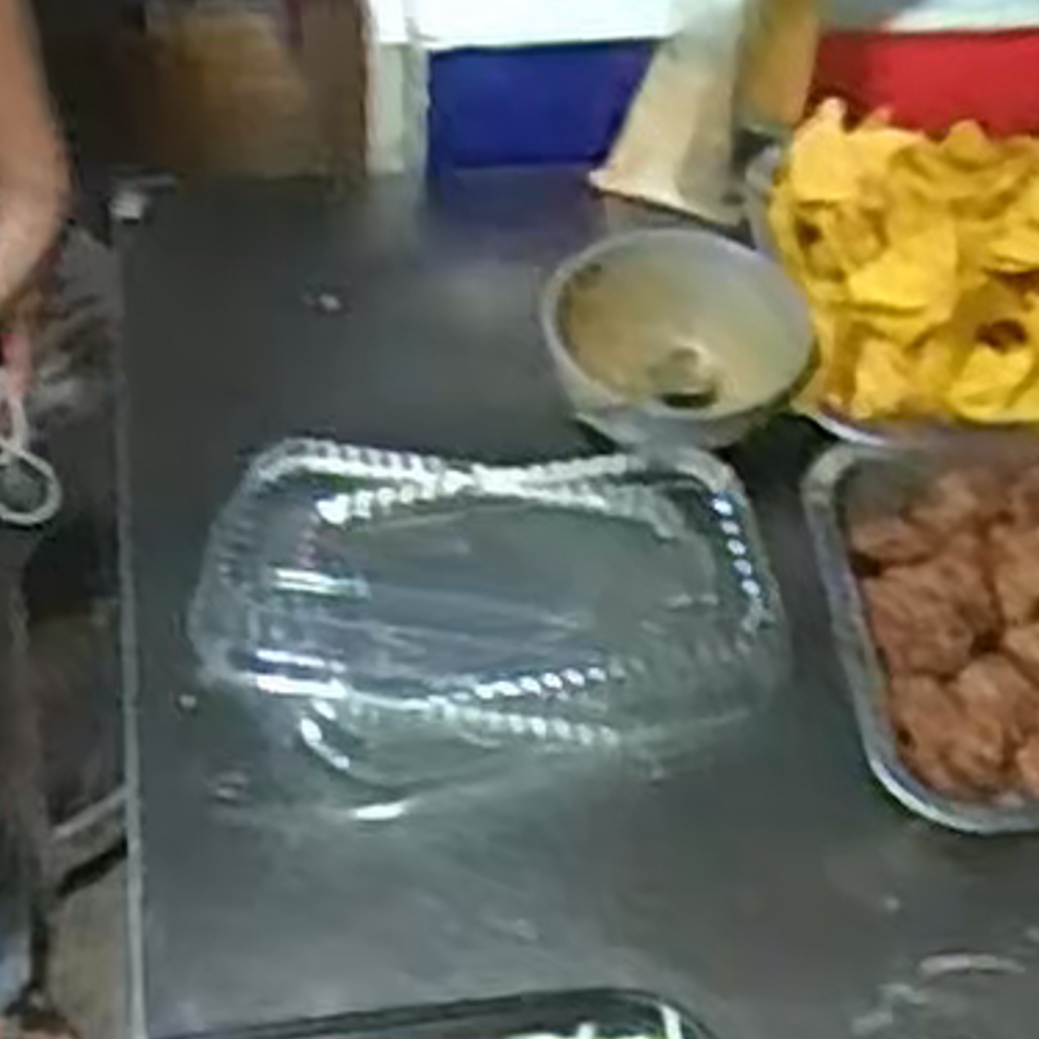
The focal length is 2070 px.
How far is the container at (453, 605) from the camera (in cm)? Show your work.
Endpoints: (190, 628), (786, 628)
True size ≈ 24.3 cm
Size in the image = 786 − 190 = 596 px
Distance from the camera = focal length × true size ÷ size in the image = 2070 × 24.3 ÷ 596 = 84.4 cm
